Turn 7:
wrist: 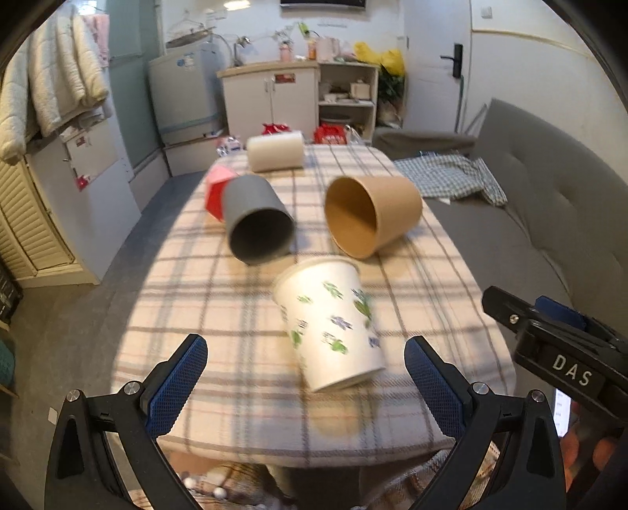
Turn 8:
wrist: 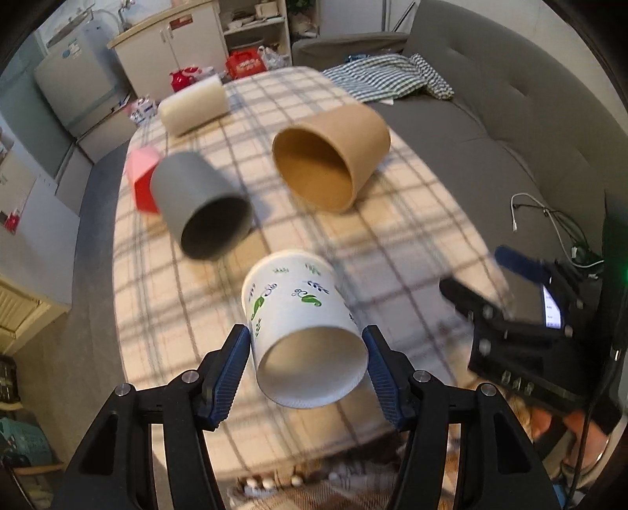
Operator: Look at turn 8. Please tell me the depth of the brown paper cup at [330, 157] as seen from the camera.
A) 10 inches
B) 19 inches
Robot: A
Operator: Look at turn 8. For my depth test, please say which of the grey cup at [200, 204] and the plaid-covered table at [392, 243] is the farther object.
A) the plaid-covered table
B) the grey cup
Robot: A
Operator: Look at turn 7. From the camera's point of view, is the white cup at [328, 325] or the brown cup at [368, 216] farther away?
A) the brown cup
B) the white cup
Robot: A
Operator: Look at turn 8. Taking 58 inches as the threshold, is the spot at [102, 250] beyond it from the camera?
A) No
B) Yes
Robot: A
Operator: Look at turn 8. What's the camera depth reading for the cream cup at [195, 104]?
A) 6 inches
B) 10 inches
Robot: B
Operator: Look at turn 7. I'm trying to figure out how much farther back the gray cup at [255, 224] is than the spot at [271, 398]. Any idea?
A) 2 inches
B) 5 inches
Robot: B
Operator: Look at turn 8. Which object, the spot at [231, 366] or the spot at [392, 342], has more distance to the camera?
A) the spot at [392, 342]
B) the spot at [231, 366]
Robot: A
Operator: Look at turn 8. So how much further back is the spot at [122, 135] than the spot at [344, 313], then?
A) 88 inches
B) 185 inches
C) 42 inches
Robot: C
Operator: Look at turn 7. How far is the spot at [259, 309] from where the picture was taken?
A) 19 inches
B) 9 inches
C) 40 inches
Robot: B
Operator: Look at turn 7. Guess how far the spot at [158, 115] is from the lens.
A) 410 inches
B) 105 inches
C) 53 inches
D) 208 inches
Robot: C
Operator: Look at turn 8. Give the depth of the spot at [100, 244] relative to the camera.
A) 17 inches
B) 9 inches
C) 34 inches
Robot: C
